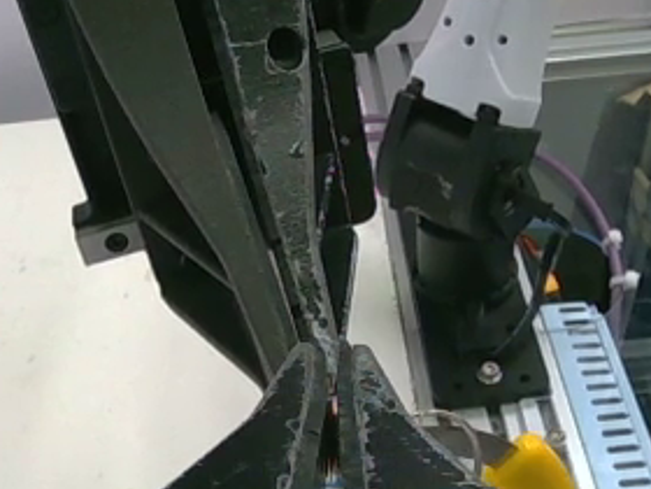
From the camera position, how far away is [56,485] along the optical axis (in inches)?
20.25

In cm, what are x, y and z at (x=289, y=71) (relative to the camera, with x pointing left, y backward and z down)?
(0.7, -18.5, -3.5)

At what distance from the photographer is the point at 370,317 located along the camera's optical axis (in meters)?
0.589

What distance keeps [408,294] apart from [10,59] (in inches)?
17.15

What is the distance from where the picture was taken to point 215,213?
0.586 ft

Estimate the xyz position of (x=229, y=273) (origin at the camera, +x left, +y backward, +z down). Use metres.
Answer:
(0.019, -0.177, 0.006)

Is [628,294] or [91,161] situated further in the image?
[628,294]

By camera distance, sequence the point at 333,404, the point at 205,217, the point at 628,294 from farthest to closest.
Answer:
the point at 628,294 > the point at 205,217 > the point at 333,404

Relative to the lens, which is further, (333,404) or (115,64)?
(115,64)

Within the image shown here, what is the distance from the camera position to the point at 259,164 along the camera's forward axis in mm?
180

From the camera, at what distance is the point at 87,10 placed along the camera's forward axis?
0.180 m

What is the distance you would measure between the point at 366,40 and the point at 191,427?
0.950 ft

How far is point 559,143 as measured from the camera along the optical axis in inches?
28.06

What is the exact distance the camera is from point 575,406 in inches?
20.83

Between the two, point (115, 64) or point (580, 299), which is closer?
point (115, 64)

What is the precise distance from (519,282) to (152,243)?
41.8 cm

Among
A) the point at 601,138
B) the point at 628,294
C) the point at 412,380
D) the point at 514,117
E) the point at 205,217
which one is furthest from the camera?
the point at 601,138

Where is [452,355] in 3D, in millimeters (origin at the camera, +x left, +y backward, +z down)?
(-77, -556, 67)

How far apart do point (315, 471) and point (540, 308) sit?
0.512 metres

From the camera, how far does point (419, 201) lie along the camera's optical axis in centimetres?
51.2

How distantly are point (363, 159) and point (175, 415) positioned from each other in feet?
1.133

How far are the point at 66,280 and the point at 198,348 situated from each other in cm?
12.1

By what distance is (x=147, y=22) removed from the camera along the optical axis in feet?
0.595
